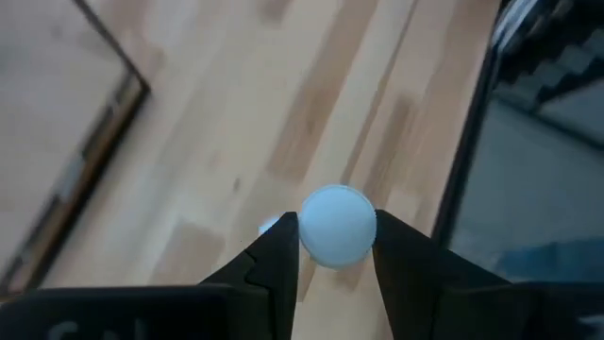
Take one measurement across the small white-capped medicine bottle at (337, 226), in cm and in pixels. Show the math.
True size ≈ 2.8 cm
Opposite edges: (333, 184), (342, 268)
Size in the image = √((342 - 333)² + (268 - 184)²) = 84 px
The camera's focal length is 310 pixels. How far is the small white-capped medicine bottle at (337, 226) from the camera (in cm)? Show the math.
Distance from the camera = focal length × true size / size in the image = 310 × 2.8 / 84 = 10.3 cm
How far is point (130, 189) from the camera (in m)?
0.28
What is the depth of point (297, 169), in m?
0.30
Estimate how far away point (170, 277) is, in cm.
26.8
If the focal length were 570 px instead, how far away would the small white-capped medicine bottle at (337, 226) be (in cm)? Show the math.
Distance from the camera = focal length × true size / size in the image = 570 × 2.8 / 84 = 19.0 cm
